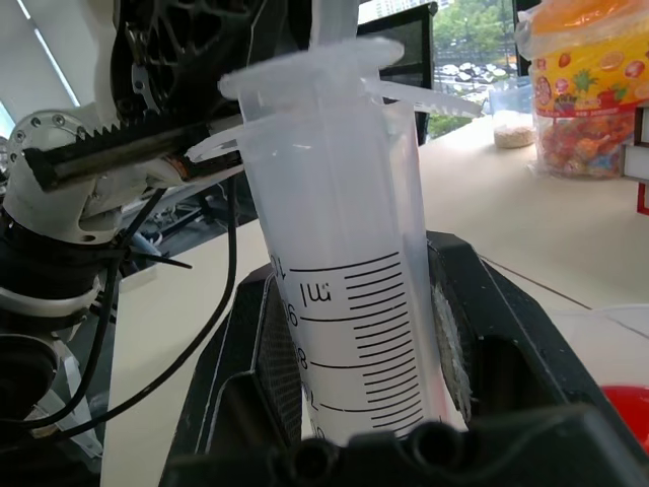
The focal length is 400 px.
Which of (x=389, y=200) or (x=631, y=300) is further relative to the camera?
(x=631, y=300)

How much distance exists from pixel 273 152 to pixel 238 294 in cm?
2.7

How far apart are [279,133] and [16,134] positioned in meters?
0.185

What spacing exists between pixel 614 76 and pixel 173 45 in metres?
0.480

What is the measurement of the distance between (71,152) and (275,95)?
2.24 inches

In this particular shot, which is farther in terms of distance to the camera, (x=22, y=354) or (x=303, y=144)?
(x=22, y=354)

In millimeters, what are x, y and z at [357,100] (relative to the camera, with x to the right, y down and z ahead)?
(6, -23, 66)

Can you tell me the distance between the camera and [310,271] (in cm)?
7.4

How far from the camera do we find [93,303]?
264 mm

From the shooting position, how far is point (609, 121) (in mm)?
428

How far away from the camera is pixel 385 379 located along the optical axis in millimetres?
79

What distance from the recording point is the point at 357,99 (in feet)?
0.216

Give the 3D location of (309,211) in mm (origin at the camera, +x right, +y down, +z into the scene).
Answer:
(-2, -6, 71)

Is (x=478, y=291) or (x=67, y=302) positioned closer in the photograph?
(x=478, y=291)

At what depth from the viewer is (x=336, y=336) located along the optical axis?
77 millimetres

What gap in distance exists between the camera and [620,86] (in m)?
0.410

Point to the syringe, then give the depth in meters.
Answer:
(345, 295), 0.074 meters

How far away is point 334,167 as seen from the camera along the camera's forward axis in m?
0.068
